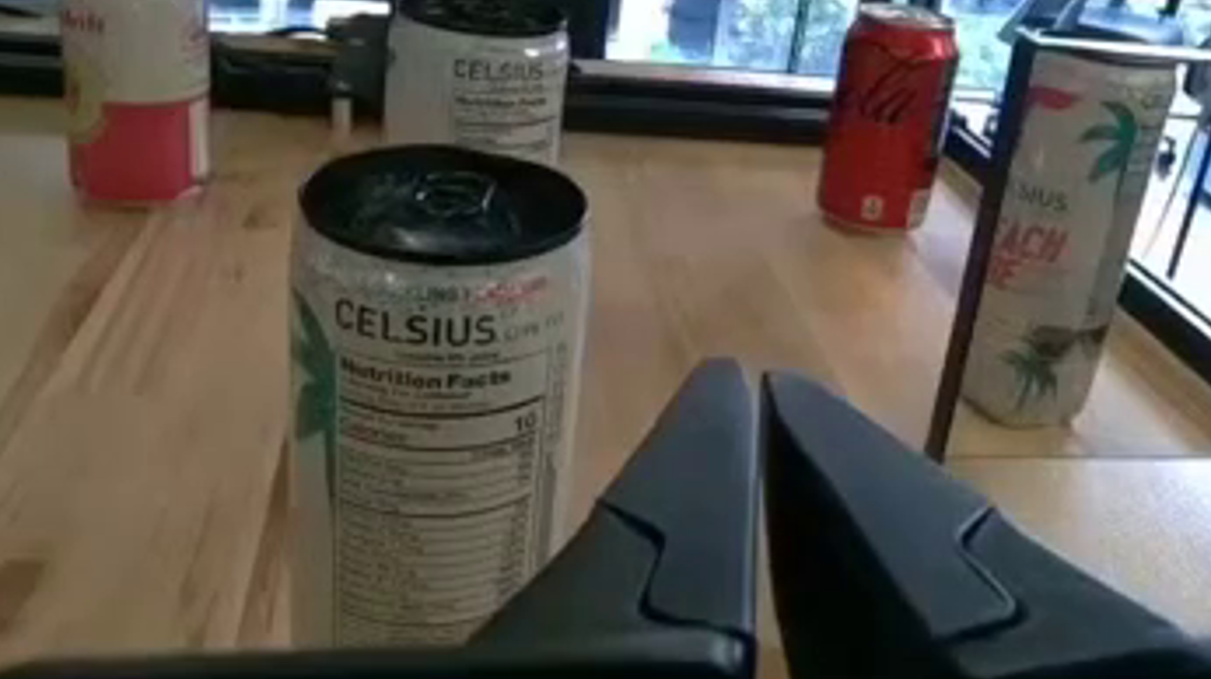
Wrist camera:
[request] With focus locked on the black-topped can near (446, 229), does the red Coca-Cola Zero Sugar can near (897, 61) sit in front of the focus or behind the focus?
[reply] behind the focus
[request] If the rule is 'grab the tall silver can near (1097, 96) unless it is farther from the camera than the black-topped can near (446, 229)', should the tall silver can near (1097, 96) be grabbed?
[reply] no
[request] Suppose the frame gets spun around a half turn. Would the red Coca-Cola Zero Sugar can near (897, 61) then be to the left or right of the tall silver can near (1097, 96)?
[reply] right
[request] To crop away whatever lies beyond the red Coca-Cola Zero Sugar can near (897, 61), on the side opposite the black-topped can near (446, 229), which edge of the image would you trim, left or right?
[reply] right
